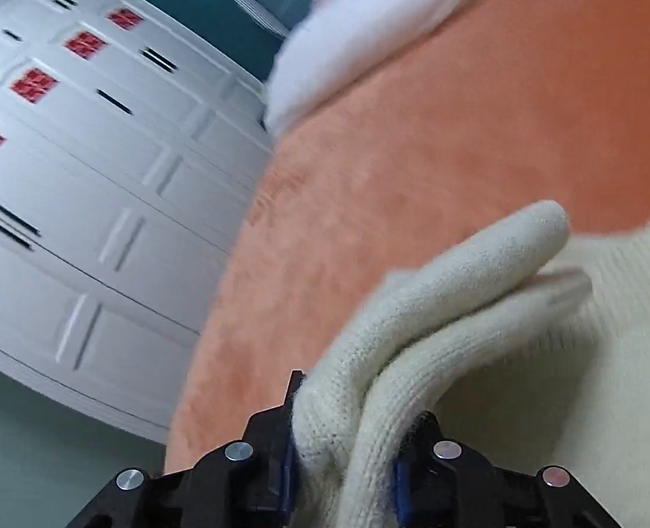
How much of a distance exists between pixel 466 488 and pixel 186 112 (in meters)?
1.929

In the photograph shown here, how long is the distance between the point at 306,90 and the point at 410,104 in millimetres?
494

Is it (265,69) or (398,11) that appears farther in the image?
(265,69)

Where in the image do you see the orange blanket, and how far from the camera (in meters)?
[544,105], 0.352 meters

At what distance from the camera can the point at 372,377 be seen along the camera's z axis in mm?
94

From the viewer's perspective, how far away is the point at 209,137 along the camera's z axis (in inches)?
67.33

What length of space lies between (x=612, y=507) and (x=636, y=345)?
103mm

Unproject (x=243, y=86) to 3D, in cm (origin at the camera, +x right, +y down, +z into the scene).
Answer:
(-49.5, -107.3, 198.3)

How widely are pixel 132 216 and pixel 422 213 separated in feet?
4.175

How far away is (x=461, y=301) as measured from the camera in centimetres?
9.9

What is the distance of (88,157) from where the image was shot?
123.9cm

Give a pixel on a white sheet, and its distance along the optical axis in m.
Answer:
[398, 12], 0.760 m

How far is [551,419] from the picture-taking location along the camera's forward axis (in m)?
0.184

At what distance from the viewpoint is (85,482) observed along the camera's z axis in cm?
99.4

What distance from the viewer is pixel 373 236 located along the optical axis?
0.476m

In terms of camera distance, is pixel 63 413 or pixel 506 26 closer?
pixel 506 26

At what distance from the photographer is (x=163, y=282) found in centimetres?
134.5

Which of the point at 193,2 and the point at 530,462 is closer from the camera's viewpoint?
the point at 530,462

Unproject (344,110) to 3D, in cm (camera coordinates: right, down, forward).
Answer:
(4.6, -38.8, 86.5)
